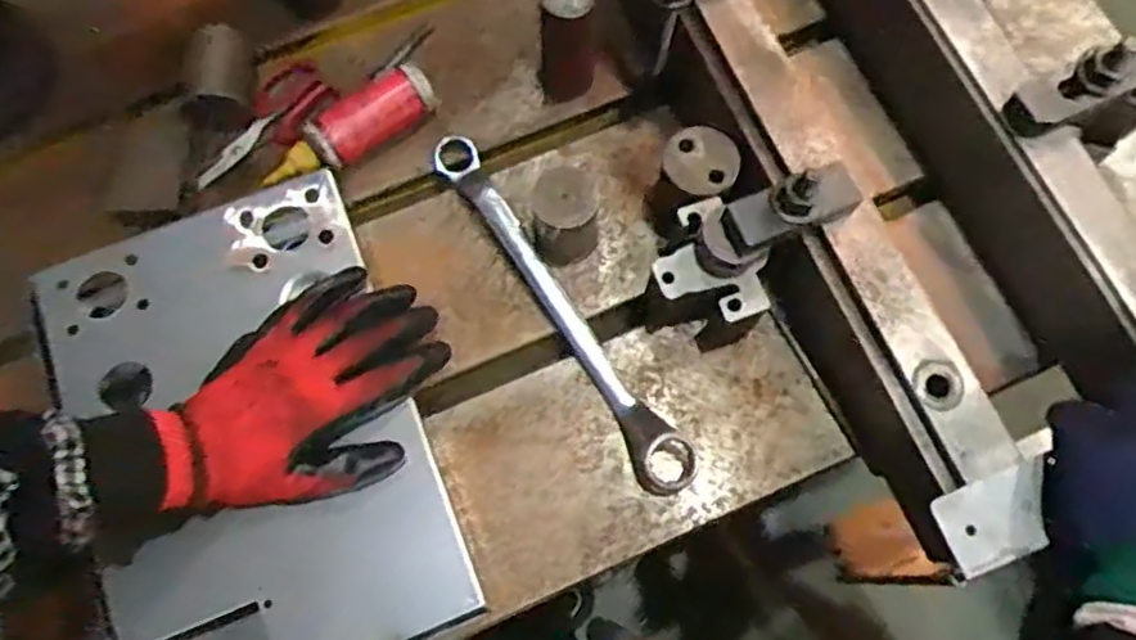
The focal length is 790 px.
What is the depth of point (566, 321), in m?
0.544
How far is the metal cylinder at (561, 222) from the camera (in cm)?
54.5
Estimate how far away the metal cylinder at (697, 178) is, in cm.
54.6
